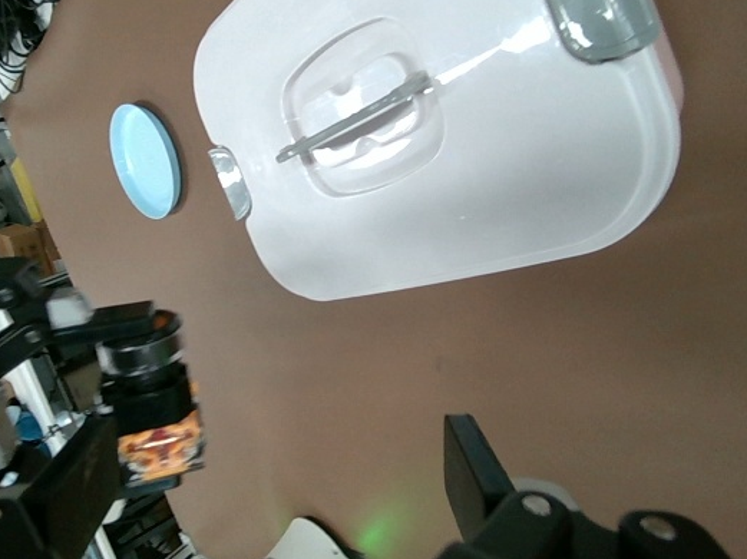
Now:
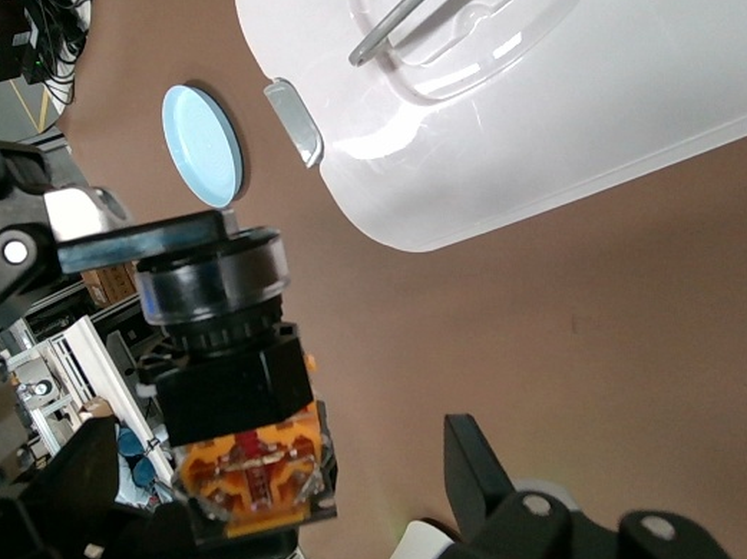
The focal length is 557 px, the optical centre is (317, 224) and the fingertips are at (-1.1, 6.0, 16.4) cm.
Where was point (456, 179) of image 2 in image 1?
[348, 253]
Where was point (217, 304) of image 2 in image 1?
[145, 367]
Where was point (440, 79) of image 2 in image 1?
[343, 180]
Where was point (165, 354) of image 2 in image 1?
[117, 388]
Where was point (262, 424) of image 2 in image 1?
[167, 424]
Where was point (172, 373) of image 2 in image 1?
[120, 399]
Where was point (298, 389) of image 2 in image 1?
[186, 405]
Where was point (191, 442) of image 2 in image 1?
[128, 433]
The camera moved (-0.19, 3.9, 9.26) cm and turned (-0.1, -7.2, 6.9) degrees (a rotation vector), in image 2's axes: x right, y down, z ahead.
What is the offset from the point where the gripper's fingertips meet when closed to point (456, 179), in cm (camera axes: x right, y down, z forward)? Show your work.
Same point in image 1: (348, 253)
Lens distortion: small
Corrected for the turn = (348, 253) rotated by (0.1, 7.2, -6.9) degrees = (422, 244)
Shift in y = 244 − 179 = 65 px
Pixels from centre = 244 − 224 = 20 px
Depth = (focal length × move down − pixels from centre × move ahead) / shift = (557 × 3.9 − 20 × 9.26) / 65 = (2172.3 − 185.2) / 65 = 1987.1 / 65 = 30.6 cm
Right of the camera = (x − centre x) × depth / focal length = (456 − 317) × 30.6 / 557 = 7.6 cm
Down from the camera = (y − centre y) × depth / focal length = (179 − 224) × 30.6 / 557 = -2.5 cm
From the fingertips = (right, down, depth) − fingertips = (7.6, -2.5, 30.6) − (-1.1, 6.0, 16.4) = (8.7, -8.5, 14.2) cm
If I closed now, would that point be between the fingertips? no
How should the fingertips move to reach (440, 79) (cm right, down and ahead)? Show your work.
Same point in image 1: (343, 180)
Lens distortion: small
Corrected for the turn = (343, 180) rotated by (0.1, 7.2, -6.9) degrees = (408, 171)
Shift in y = 171 − 79 = 92 px
Pixels from centre = 171 − 224 = -53 px
Depth = (focal length × move down − pixels from centre × move ahead) / shift = (557 × 3.9 − (-53) × 9.26) / 92 = (2172.3 − (-490.78)) / 92 = 2663.08 / 92 = 28.9 cm
Right of the camera = (x − centre x) × depth / focal length = (440 − 317) × 28.9 / 557 = 6.4 cm
Down from the camera = (y − centre y) × depth / focal length = (79 − 224) × 28.9 / 557 = -7.5 cm
From the fingertips = (right, down, depth) − fingertips = (6.4, -7.5, 28.9) − (-1.1, 6.0, 16.4) = (7.5, -13.5, 12.5) cm
If I closed now, would that point be between the fingertips? no
